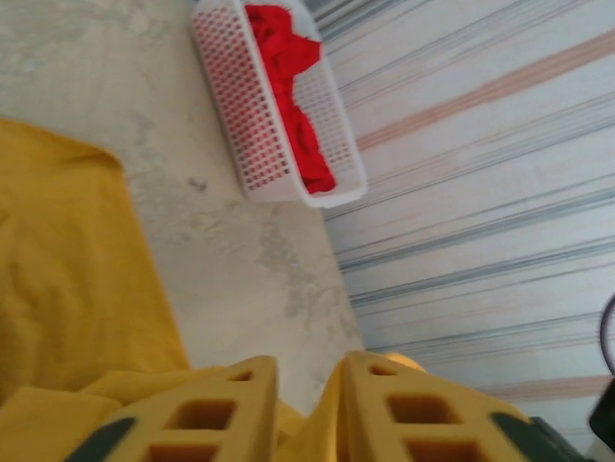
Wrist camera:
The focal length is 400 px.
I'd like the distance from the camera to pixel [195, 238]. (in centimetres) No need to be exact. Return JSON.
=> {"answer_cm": 45}
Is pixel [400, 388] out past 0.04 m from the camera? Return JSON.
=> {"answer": true}
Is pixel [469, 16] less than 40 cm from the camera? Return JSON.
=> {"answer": false}
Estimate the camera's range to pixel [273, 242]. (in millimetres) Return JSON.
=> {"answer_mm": 583}
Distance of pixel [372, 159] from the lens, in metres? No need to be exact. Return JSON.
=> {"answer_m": 0.77}
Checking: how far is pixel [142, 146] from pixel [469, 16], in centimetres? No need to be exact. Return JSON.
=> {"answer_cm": 59}
